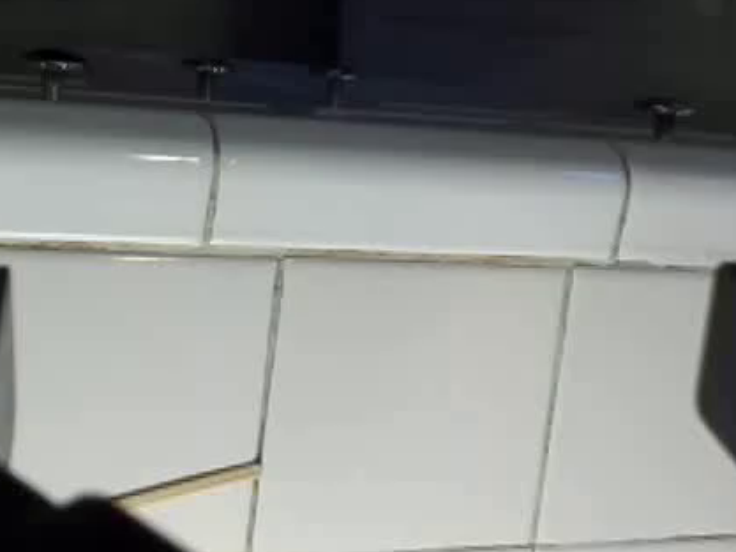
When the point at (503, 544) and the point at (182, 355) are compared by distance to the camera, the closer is the point at (182, 355).
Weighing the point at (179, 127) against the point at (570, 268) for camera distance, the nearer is the point at (179, 127).
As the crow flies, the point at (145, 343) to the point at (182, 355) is 0.5in.
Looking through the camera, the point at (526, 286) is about 18.2in away.
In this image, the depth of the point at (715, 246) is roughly 19.4in.
